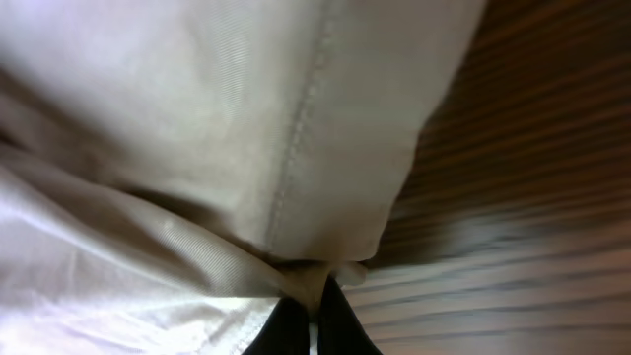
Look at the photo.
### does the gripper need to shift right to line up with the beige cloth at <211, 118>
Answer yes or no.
No.

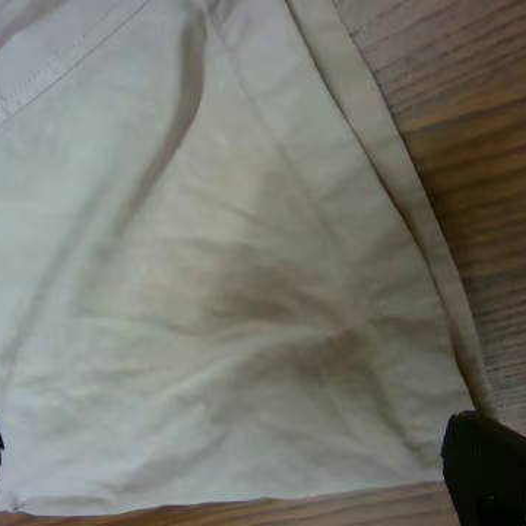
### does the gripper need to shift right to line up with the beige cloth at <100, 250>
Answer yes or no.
No.

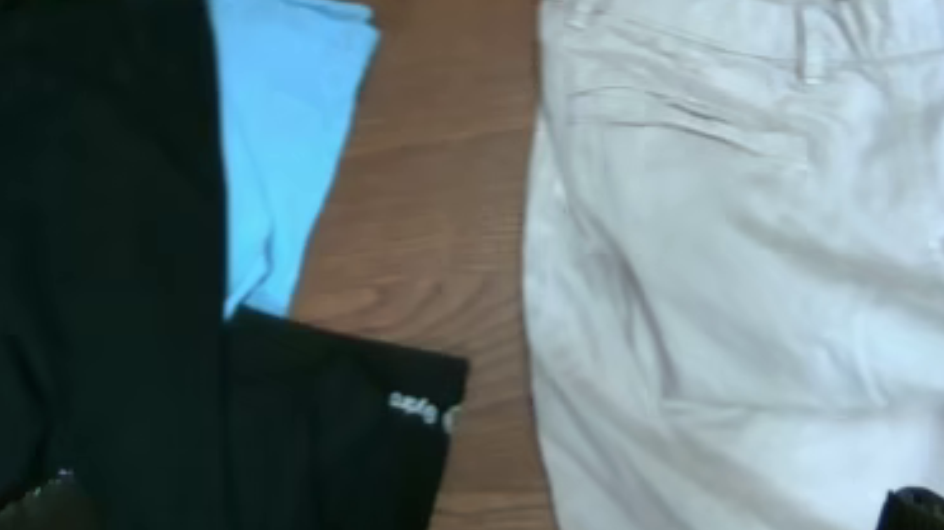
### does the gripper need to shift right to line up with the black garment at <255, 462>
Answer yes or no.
No.

